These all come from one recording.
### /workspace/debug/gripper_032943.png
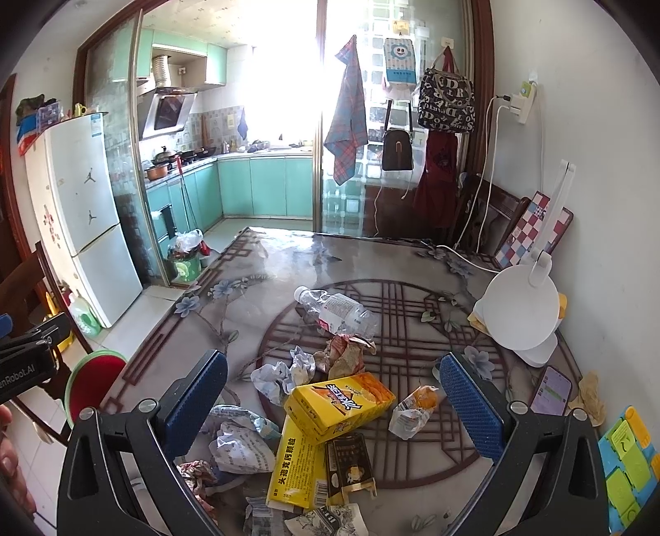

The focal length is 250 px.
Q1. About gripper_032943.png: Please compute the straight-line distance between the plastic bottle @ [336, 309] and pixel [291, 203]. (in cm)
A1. Approx. 250.2 cm.

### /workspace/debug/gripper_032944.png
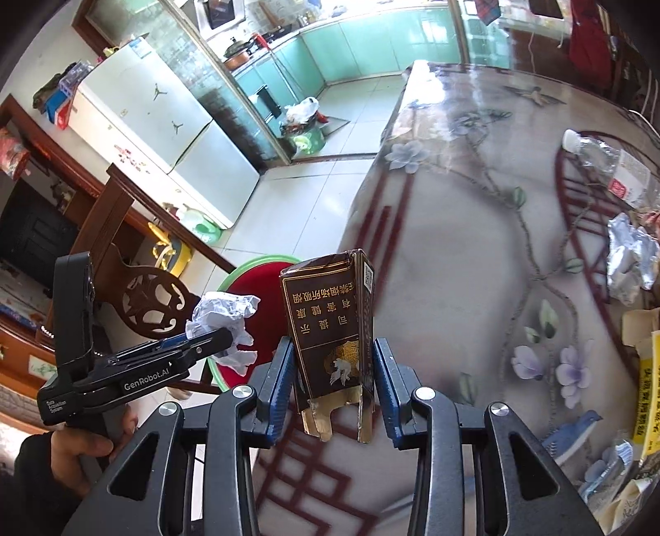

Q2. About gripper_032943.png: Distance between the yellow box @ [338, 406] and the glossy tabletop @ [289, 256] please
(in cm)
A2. Approx. 46.6 cm.

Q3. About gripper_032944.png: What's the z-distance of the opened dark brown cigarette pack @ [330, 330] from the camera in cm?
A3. Approx. 11.0 cm.

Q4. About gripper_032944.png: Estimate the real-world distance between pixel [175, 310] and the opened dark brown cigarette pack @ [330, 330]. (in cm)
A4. Approx. 54.5 cm.

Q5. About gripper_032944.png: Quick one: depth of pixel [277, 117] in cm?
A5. Approx. 172.7 cm.

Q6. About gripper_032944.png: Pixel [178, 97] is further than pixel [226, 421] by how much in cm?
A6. Approx. 91.9 cm.

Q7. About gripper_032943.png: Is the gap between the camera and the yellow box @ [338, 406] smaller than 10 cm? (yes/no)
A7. No.

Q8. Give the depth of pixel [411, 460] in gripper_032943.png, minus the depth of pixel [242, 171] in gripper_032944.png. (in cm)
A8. -131.5 cm.

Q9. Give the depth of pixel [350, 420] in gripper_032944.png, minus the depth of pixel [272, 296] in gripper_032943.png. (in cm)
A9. -32.3 cm.

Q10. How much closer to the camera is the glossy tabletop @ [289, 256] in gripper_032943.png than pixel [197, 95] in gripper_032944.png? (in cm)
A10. 56.9 cm.

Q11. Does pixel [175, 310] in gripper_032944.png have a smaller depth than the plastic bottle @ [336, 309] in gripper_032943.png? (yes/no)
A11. No.

